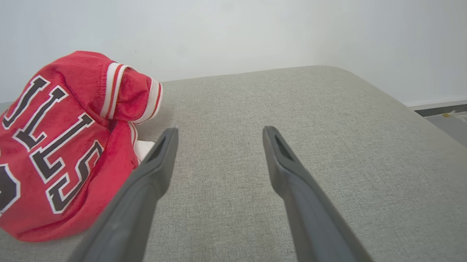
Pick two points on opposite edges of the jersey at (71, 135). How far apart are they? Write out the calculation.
Actual size ≈ 19.6 cm
Opposite edges: (1, 227), (126, 65)
Apparent size = √((126 − 1)² + (227 − 65)²) = 205 px
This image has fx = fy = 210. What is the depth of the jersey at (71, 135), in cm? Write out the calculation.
Distance = focal length × actual size ÷ apparent size = 210 × 19.6 ÷ 205 = 20.1 cm
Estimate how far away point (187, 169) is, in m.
0.247
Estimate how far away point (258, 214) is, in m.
0.201
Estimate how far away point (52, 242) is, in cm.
19.2
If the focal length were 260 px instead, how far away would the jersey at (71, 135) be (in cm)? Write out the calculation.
Distance = focal length × actual size ÷ apparent size = 260 × 19.6 ÷ 205 = 24.9 cm
